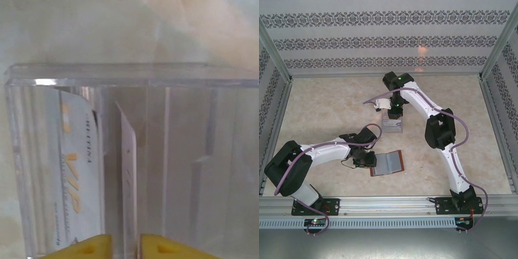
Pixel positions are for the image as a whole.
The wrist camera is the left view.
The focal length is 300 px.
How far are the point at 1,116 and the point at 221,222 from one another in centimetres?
12.9

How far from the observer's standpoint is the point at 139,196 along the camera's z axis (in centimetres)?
15.9

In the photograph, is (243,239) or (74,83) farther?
(243,239)

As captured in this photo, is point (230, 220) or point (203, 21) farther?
point (230, 220)

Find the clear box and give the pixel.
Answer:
(186,83)

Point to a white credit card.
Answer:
(127,171)

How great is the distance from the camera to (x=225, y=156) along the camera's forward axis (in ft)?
0.504

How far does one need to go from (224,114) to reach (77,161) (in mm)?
79

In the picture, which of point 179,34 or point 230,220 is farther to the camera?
point 230,220

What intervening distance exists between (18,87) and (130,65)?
0.181 ft

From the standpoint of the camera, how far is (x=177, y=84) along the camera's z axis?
0.465 ft

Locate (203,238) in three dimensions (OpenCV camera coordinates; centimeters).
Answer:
(4.1, 6.1, 16.6)

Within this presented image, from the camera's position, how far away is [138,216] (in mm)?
162

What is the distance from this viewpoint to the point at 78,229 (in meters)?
0.123

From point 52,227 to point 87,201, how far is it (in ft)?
0.221

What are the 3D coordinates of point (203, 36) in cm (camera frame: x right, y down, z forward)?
(3.4, -4.3, 13.9)

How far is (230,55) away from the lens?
0.464ft

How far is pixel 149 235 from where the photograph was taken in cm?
8.7

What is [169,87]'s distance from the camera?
0.142 metres
